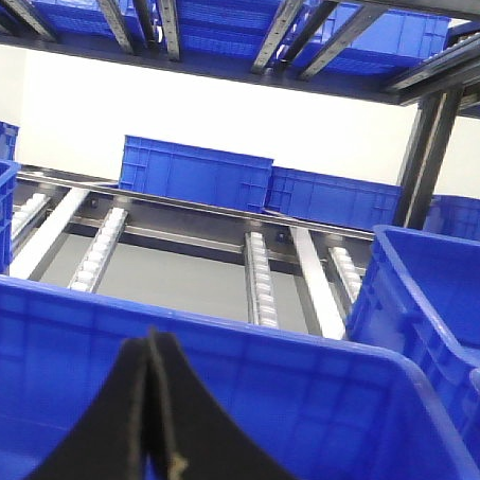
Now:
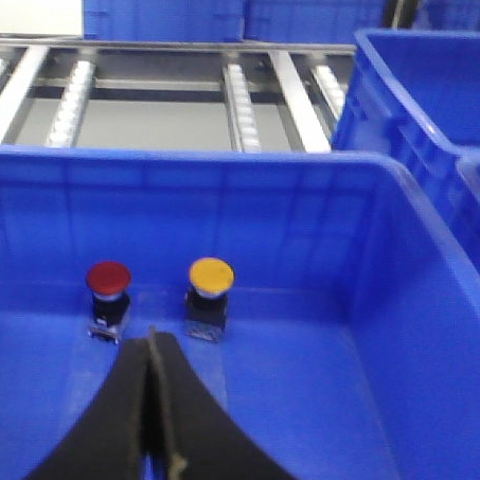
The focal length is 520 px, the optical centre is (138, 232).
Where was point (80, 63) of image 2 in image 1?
[114, 209]
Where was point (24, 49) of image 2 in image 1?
[67, 189]
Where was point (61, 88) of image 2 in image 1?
[94, 228]
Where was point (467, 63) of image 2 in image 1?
[479, 271]
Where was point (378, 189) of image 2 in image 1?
[394, 386]
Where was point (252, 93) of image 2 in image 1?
[271, 261]
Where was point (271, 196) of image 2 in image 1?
[289, 375]
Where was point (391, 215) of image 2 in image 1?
[406, 416]
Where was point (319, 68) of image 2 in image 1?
[336, 249]
